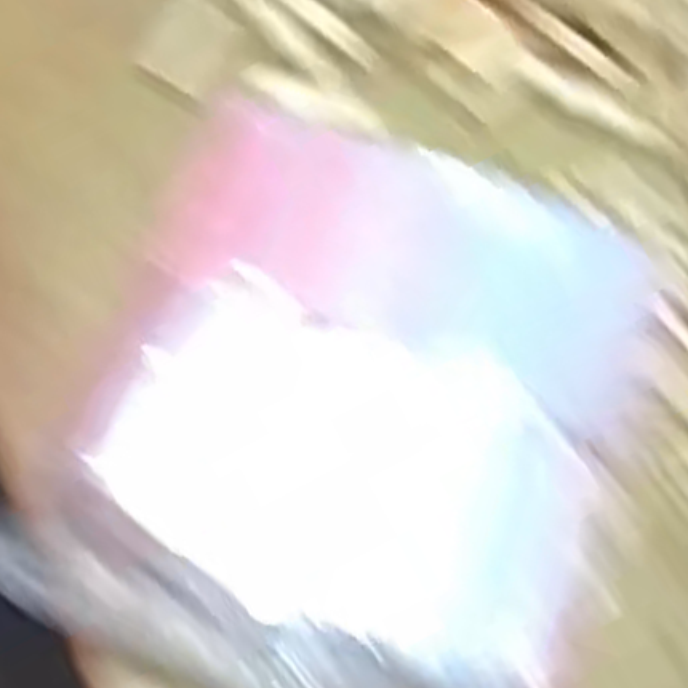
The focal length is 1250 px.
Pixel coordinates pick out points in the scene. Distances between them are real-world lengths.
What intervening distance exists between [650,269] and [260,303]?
0.140m

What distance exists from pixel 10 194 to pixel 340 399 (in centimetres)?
14.1

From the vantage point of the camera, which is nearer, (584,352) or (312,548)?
(312,548)

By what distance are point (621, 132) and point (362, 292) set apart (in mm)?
133

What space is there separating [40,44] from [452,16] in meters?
0.157

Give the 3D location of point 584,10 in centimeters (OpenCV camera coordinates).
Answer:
(9.2, -12.8, 48.5)

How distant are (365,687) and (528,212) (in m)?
0.172

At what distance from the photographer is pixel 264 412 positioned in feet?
1.250

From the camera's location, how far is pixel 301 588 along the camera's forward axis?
0.370 meters

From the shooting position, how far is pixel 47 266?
413 mm

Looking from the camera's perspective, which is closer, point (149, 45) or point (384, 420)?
point (384, 420)

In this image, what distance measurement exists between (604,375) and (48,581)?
0.621ft

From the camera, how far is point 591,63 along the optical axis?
1.576 feet

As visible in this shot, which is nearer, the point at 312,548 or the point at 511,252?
the point at 312,548

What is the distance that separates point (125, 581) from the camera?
0.359 m

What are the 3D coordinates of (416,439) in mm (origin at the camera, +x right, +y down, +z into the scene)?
(22, 30, 391)

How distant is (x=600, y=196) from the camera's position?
17.69 inches

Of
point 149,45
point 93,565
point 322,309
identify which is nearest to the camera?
point 93,565

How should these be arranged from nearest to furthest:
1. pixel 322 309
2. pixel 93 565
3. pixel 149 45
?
1. pixel 93 565
2. pixel 322 309
3. pixel 149 45

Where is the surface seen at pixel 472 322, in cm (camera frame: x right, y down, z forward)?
(4.1, -0.7, 40.6)

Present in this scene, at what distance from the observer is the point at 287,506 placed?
37.6 cm

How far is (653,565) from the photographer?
0.400 meters

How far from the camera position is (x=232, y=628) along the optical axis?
361mm
